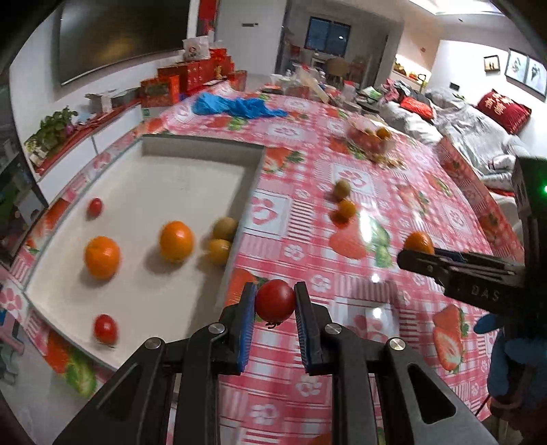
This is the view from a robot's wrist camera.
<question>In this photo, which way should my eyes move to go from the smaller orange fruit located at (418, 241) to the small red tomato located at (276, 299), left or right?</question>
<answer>left</answer>
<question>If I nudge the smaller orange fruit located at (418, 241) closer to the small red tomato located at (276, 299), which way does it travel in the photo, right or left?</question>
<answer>left</answer>
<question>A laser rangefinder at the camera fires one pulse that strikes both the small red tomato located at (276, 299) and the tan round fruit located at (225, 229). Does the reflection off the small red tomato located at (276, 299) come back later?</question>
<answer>no</answer>
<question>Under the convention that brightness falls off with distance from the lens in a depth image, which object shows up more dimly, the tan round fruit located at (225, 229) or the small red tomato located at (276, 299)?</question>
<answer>the tan round fruit</answer>
